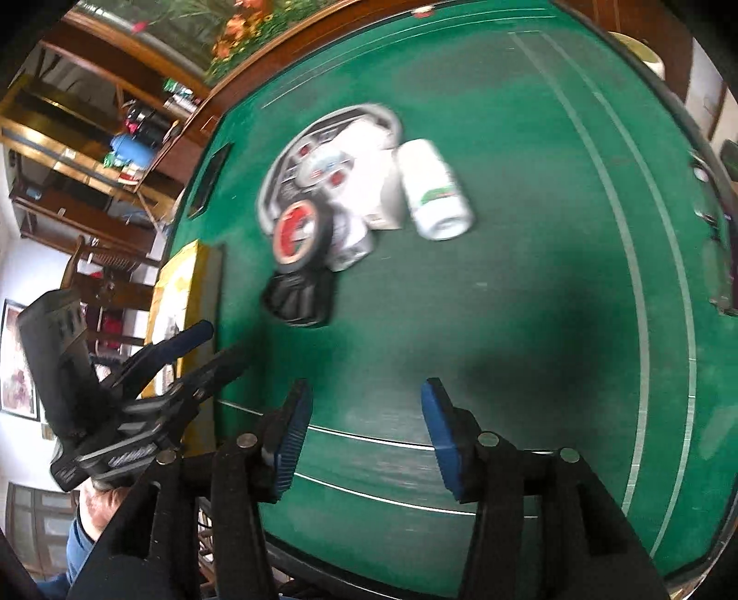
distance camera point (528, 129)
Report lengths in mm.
174
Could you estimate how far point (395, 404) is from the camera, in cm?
18.1
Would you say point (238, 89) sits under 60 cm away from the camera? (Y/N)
N.
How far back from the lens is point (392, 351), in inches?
7.5
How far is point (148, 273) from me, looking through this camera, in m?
2.750
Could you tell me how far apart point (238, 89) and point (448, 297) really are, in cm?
151.4
